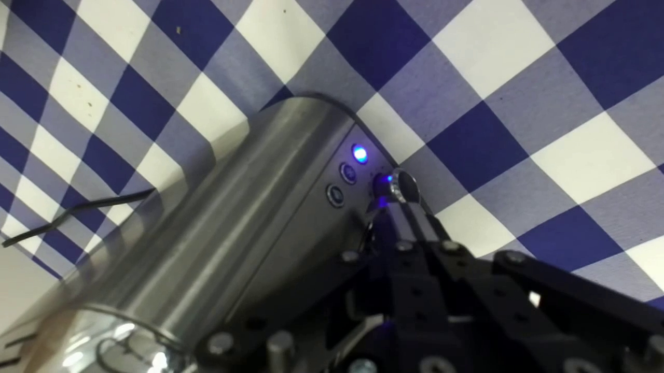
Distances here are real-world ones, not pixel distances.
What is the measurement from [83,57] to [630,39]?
13.51 inches

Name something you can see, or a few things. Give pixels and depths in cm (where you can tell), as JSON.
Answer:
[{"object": "dark cord", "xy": [77, 209]}, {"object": "chrome-rimmed round knob", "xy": [405, 187], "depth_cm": 20.3}, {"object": "blue light", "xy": [359, 153], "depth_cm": 21.0}]

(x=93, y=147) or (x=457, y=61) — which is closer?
(x=457, y=61)

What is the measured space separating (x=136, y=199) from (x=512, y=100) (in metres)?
0.316

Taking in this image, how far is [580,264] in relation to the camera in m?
0.251

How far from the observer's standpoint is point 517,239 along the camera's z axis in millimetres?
256

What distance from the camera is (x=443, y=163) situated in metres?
0.243

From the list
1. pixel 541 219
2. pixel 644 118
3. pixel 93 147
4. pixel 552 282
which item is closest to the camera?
pixel 552 282

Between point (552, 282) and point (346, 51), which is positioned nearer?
point (552, 282)

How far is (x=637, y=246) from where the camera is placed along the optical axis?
233 millimetres

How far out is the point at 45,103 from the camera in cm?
32.0

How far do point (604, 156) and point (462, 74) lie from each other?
0.299 feet

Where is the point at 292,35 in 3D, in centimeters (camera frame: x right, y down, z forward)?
(-2.4, -9.2, 23.0)

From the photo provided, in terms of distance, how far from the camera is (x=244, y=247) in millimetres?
139

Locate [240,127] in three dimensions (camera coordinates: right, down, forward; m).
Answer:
(-0.066, -0.043, 0.272)

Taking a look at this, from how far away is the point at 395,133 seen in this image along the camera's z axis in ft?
0.796

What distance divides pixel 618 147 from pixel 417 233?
0.146 metres

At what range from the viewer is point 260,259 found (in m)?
0.140
